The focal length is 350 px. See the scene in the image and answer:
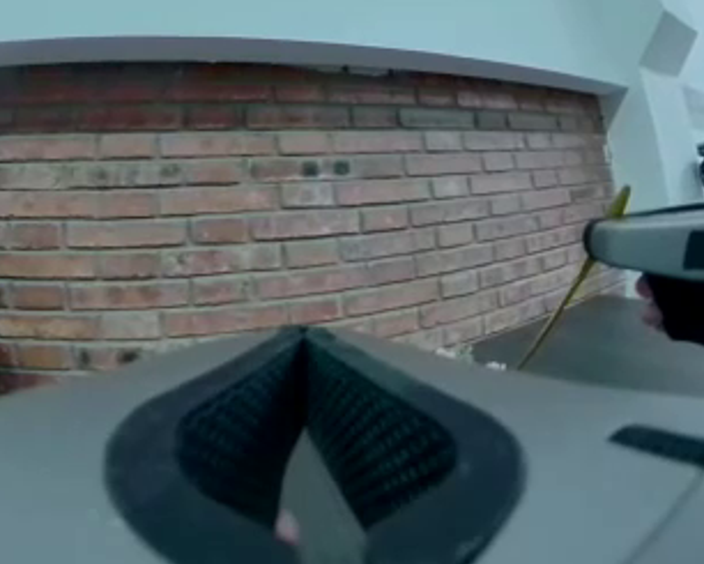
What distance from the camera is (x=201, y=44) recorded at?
471 millimetres

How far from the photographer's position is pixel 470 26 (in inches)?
25.10

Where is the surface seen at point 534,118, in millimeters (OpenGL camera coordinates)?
(572, 454, -920)

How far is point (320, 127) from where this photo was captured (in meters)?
0.683

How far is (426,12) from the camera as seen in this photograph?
1.940 feet

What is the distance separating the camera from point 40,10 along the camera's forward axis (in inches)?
12.82

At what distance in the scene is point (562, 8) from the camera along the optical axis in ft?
2.495

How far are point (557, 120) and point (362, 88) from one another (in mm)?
698

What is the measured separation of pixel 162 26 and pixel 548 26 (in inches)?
39.25

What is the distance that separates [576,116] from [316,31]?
3.205ft

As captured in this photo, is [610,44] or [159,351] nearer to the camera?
[159,351]

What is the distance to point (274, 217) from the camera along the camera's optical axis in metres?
0.673

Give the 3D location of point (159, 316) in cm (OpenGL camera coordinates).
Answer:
(-35.4, -8.2, -61.7)

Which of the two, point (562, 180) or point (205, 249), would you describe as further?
point (562, 180)

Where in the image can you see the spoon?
[580, 272]

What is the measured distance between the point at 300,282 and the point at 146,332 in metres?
0.313

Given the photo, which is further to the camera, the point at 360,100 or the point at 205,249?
the point at 360,100

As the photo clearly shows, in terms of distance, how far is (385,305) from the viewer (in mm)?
787
